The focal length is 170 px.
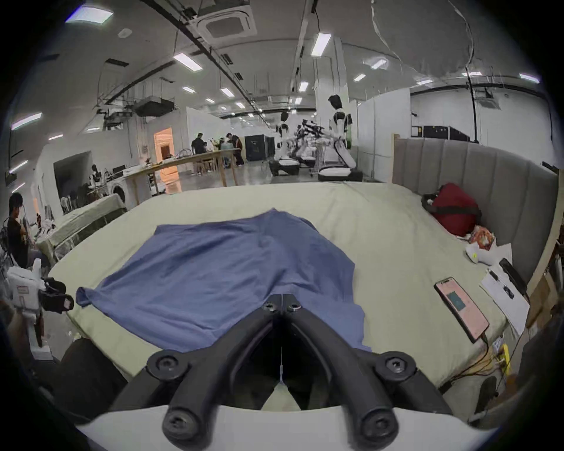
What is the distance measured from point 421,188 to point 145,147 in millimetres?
8896

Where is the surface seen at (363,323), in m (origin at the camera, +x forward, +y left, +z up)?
(0.202, -0.121, -0.146)

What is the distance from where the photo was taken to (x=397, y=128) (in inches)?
77.31

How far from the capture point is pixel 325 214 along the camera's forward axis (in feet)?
1.939

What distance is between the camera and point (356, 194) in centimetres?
79.7

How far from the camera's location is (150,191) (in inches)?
91.89

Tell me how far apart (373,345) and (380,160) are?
3.318 meters

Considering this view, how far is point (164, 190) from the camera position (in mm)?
3495

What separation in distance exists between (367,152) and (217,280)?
3.758 m

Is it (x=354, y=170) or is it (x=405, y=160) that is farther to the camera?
(x=354, y=170)

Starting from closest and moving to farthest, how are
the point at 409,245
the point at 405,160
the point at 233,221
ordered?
the point at 409,245
the point at 233,221
the point at 405,160

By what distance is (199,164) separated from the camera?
19.226 feet

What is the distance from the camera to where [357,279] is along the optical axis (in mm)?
303

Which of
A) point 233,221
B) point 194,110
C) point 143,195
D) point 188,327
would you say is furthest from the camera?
point 194,110

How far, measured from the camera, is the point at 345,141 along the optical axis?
221.5cm

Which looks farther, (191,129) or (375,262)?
(191,129)

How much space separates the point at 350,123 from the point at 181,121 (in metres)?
6.634

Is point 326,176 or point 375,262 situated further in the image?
point 326,176

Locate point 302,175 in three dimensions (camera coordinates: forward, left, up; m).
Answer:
(3.750, -0.466, 1.169)

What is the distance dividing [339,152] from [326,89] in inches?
160.17

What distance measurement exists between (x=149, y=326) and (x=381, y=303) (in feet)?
1.323

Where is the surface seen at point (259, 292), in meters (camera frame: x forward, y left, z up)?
(0.277, 0.039, -0.118)

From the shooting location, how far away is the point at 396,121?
192.3 cm
